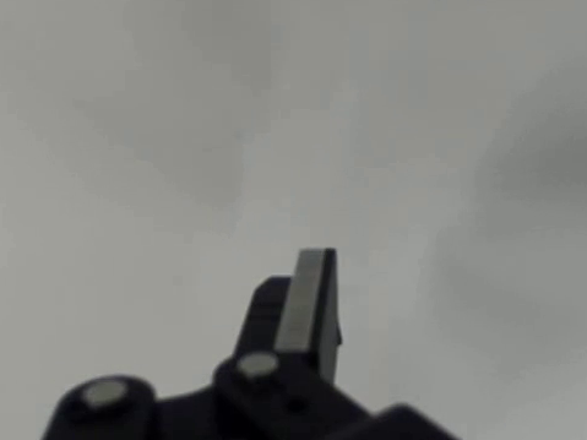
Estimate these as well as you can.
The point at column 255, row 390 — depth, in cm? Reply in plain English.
The point at column 255, row 390 is at a depth of 11.2 centimetres.
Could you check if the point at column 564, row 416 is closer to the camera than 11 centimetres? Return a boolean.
false
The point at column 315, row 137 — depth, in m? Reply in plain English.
The point at column 315, row 137 has a depth from the camera of 0.176 metres.
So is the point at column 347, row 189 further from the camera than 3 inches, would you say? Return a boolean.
true
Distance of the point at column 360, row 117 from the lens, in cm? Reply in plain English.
In camera coordinates, the point at column 360, row 117 has a depth of 17.2 centimetres.
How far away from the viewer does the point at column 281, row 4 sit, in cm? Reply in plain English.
From the viewpoint of this photo, the point at column 281, row 4 is 16.4 centimetres away.
